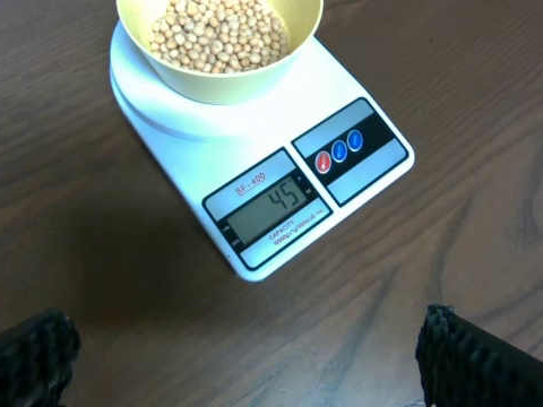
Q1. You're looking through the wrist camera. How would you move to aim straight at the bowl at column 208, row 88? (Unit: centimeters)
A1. Left: 2.3 cm and up: 4.0 cm.

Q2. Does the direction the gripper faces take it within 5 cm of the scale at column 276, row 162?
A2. Yes.

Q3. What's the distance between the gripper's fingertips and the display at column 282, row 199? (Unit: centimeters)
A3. 15.0 cm.

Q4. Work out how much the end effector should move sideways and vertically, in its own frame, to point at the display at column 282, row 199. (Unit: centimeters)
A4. Right: 2.1 cm and down: 3.1 cm.

